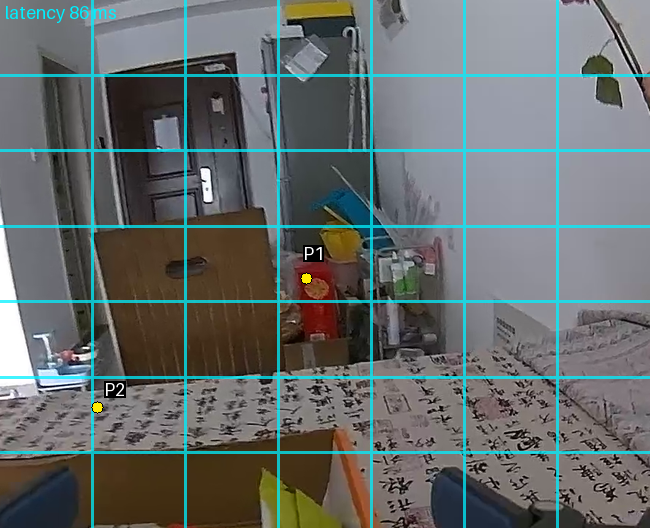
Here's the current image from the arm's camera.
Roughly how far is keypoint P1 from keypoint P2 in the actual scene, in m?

Around 1.37 m

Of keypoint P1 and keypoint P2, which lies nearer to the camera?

Keypoint P2

